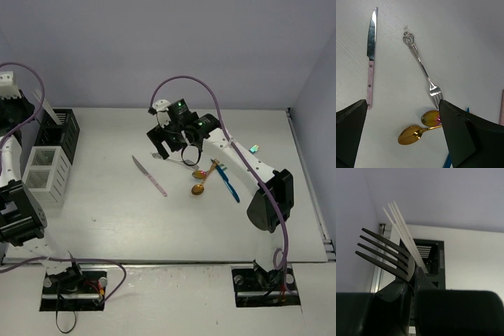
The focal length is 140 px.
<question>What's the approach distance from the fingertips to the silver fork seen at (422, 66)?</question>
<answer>16.4 centimeters more.</answer>
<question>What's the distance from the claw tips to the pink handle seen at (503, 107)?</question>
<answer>33.4 centimeters, roughly.</answer>
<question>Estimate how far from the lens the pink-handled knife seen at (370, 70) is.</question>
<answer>32.3 centimeters or so.</answer>
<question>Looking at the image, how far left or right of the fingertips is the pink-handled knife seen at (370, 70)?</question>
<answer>Estimate: 7.6 centimeters left.</answer>
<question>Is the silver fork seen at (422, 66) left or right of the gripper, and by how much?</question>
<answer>That's 4.8 centimeters right.</answer>
